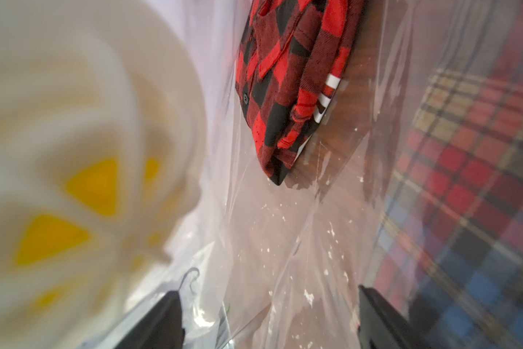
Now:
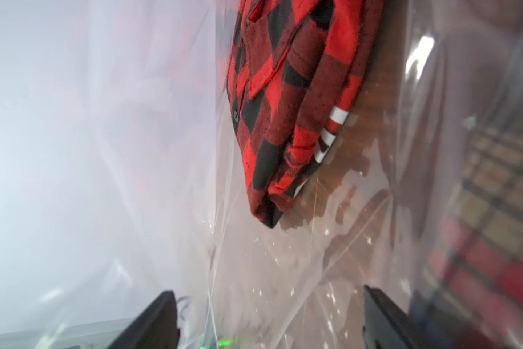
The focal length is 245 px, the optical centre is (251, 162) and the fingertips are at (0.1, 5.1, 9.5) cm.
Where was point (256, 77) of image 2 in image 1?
[265, 60]
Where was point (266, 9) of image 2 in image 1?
[273, 5]
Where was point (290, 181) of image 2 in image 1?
[295, 136]
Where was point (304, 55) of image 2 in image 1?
[306, 31]
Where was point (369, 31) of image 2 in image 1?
[355, 12]
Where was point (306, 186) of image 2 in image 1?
[308, 146]
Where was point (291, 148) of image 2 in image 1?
[296, 106]
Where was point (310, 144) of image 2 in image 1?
[310, 103]
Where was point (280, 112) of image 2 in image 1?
[287, 77]
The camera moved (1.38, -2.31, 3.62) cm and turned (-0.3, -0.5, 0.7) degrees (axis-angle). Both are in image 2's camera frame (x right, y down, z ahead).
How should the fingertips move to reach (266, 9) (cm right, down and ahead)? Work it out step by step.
Same point in image 1: (273, 5)
Lens distortion: small
Without the rotation = (273, 5) rotated by (0.3, 0.5, -0.7) degrees = (273, 3)
Disparity in x = 273 - 266 = 7 px, too small to triangulate
Depth by eye ≈ 20.8 cm
Right of the camera ≈ 1.2 cm
Down from the camera ≈ -12.1 cm
From the fingertips = (right, down, depth) - fingertips = (1.2, -12.1, 20.8) - (0.1, 5.1, 9.5) = (1.1, -17.2, 11.3) cm
Between the fingers? no
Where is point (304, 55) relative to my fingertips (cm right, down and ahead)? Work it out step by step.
Same point in image 1: (306, 31)
Lens distortion: small, but non-square pixels can throw off triangulation
Depth by eye ≈ 12.8 cm
Right of the camera ≈ 2.7 cm
Down from the camera ≈ -5.2 cm
From the fingertips = (right, down, depth) - fingertips = (2.7, -5.2, 12.8) - (0.1, 5.1, 9.5) = (2.6, -10.3, 3.3) cm
Between the fingers? no
